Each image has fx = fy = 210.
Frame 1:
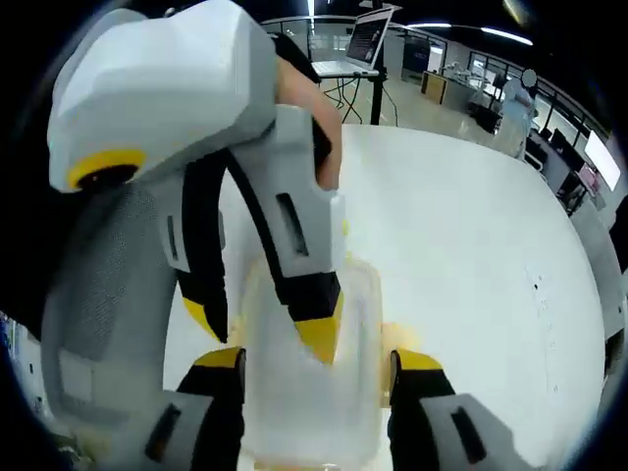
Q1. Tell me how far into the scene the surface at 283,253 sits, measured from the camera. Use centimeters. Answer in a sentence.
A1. It's 8.1 cm away.

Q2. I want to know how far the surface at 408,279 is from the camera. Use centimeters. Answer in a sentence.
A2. It's about 23.6 cm away.

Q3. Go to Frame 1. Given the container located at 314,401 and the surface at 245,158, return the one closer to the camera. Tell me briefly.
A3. Going with the surface at 245,158.

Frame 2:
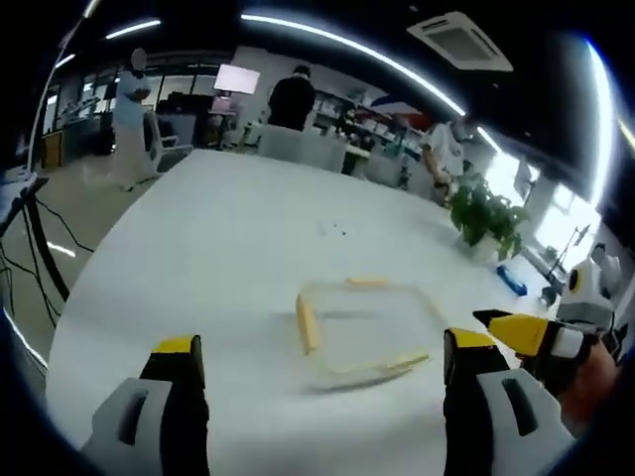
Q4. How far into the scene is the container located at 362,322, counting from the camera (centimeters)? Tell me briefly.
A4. Roughly 28.2 cm from the viewpoint.

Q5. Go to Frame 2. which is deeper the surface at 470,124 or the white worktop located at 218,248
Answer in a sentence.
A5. The farther one is the surface at 470,124.

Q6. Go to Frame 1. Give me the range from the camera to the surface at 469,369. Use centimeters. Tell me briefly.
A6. 16.4 cm.

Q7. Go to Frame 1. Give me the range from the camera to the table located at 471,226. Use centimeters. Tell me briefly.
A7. 27.8 cm from the camera.

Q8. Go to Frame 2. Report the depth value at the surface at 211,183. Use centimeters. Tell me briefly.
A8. 51.7 cm or so.

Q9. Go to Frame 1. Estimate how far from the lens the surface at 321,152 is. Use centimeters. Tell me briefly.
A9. 8.2 cm or so.

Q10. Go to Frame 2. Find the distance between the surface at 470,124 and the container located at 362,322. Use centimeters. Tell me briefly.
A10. Estimated: 177.7 cm.

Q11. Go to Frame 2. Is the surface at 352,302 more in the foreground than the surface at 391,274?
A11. yes

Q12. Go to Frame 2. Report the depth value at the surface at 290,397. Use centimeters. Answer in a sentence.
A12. It's roughly 16.5 cm from the lens.

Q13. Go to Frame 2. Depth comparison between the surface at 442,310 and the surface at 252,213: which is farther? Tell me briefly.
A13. The surface at 252,213, by depth.

